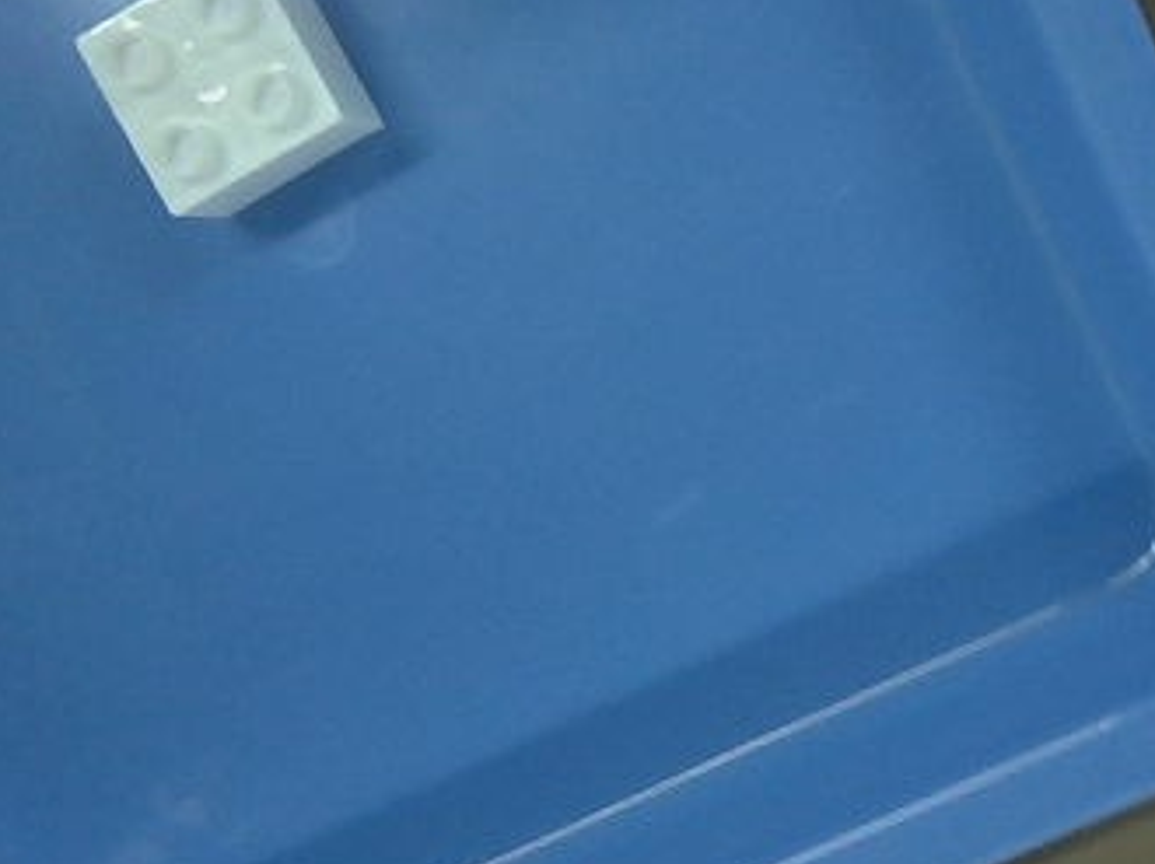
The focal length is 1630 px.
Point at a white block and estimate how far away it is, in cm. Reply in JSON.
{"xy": [225, 75], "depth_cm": 24.9}
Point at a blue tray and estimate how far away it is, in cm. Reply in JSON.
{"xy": [743, 477], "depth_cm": 27.0}
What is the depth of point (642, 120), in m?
0.265
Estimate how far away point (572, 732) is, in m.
0.277
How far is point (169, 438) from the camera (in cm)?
27.7
